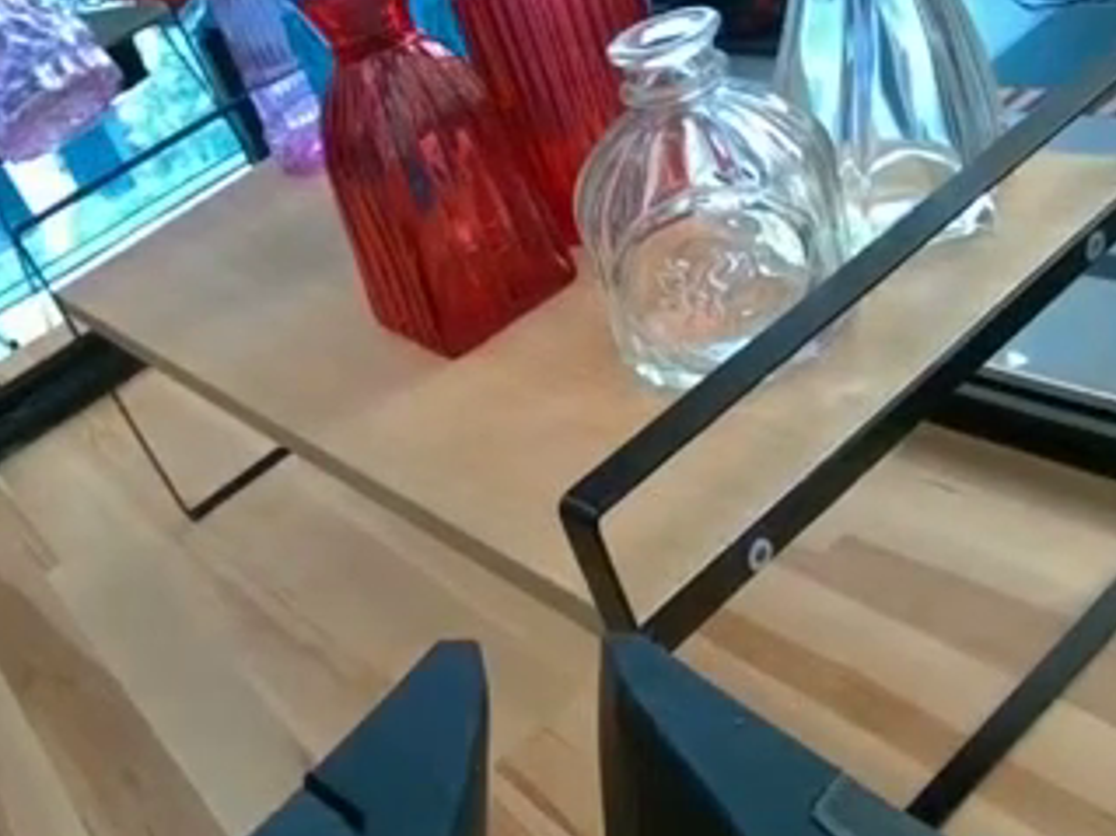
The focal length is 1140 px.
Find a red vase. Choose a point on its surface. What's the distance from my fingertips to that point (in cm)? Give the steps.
Where the fingertips would meet: at (540, 684), depth: about 10.9 cm
Red vase: at (460, 243), depth: about 33.8 cm
Forward = object depth - fingertip depth = 33.8 - 10.9 = 22.9 cm
Right of the fingertips: about -0.2 cm
Down from the fingertips: about -9.3 cm
Distance = sqrt(forward^2 + right^2 + down^2) = sqrt(22.9^2 + (-0.2)^2 + (-9.3)^2) = 24.7 cm
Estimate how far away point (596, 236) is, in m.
0.286
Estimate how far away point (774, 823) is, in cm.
6.8
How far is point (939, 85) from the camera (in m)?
0.291
